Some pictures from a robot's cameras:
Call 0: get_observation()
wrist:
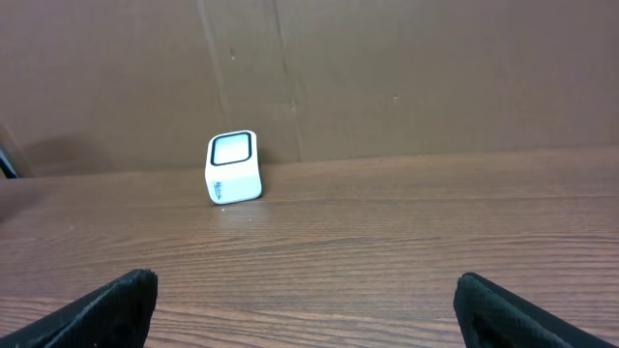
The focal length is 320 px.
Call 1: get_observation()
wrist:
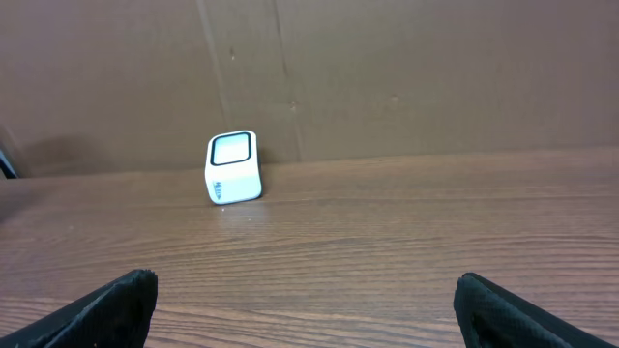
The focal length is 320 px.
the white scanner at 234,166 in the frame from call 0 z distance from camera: 21.3 inches
